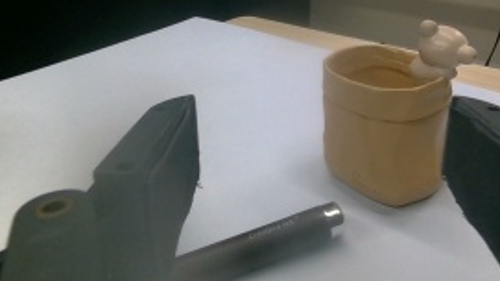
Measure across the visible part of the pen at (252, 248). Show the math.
True span: about 1.9 cm
Opposite edges: (246, 231), (259, 267)
Apparent span = sqrt((259 - 246)^2 + (267 - 231)^2) = 38 px
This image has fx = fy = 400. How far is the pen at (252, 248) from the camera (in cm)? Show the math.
Distance = focal length * true span / apparent span = 400 * 1.9 / 38 = 20.0 cm
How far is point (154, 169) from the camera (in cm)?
7.2
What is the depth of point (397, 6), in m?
1.559
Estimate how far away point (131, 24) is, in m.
1.446
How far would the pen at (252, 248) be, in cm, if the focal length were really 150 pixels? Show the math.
Distance = focal length * true span / apparent span = 150 * 1.9 / 38 = 7.5 cm
